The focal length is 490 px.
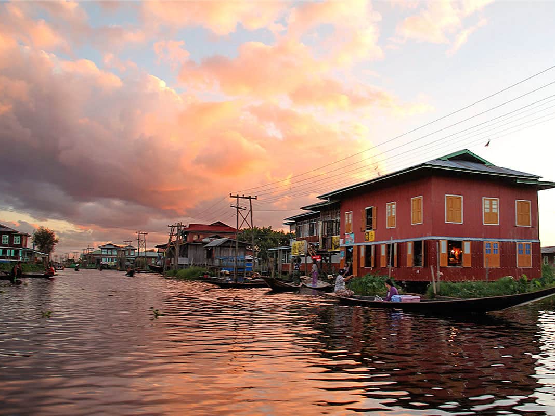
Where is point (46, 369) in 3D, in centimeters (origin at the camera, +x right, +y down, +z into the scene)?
(-432, 302, 918)

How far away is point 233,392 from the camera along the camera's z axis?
25.9 feet

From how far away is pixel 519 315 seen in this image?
69.6 ft

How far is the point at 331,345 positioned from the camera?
42.0 feet

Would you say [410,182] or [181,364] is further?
[410,182]

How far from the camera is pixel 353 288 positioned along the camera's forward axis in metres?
32.7

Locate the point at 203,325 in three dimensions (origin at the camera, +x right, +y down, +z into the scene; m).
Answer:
(-2.50, 3.96, 16.55)

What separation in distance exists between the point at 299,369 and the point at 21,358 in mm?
5746

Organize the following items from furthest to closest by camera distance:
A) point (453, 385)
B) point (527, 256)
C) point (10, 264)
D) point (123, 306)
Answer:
1. point (10, 264)
2. point (527, 256)
3. point (123, 306)
4. point (453, 385)

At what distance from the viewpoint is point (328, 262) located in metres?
47.8

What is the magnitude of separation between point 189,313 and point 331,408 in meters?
14.3

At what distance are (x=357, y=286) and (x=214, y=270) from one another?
44829 millimetres

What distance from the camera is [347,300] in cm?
2360

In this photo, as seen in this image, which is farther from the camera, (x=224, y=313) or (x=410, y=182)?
(x=410, y=182)

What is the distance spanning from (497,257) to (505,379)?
77.9ft

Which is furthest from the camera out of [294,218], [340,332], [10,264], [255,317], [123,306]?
[10,264]

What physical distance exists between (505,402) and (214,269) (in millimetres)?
69209

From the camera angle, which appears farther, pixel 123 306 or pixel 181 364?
pixel 123 306

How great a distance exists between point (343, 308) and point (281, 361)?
1348 centimetres

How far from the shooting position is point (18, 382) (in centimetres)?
813

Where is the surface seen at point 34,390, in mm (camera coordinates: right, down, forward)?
(-3820, 2862, 7704)

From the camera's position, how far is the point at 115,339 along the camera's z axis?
1297cm

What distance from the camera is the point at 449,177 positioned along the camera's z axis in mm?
30402
